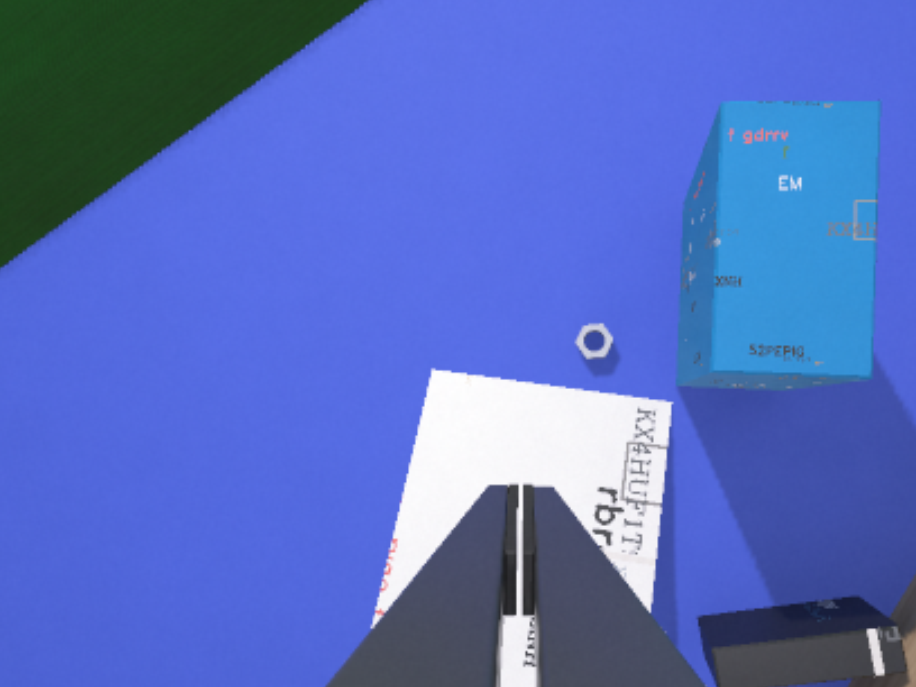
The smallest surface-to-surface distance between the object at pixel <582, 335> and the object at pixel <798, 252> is 25mm.
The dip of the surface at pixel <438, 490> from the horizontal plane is 20 deg.
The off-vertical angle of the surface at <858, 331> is 89 deg.
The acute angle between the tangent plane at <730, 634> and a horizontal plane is 90 deg.
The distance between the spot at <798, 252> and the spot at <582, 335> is 105mm.
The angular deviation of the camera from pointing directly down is 13 deg.
